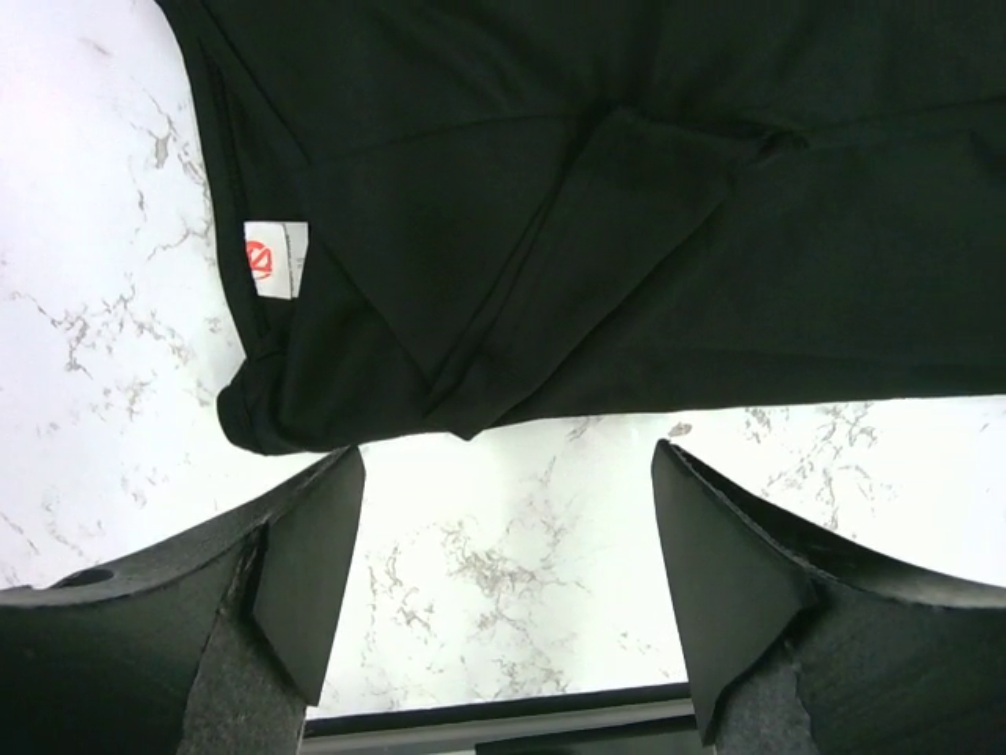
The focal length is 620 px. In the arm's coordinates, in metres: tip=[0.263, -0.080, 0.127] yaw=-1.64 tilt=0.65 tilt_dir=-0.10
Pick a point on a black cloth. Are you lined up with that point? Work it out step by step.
Black cloth: pixel (574, 205)
Going straight down, the gripper lands at: (501, 362)
Error right in the picture ≈ 0.029 m
Error up in the picture ≈ 0.063 m
Picture right, in the arm's axes = (cos(yaw), sin(yaw)) = (cos(-1.64), sin(-1.64)) = (-0.069, -0.998)
Picture up, in the arm's axes = (-sin(yaw), cos(yaw)) = (0.998, -0.069)
Move = error right × picture right + error up × picture up = 0.029 × (-0.069, -0.998) + 0.063 × (0.998, -0.069) = (0.061, -0.033) m
Target = tip + move = (0.263, -0.080) + (0.061, -0.033) = (0.324, -0.113) m
Length of the move = √(0.061² + (-0.033)²) = 0.069 m
Lined up (within 0.02 m)? 0.069 ≥ 0.02, so no
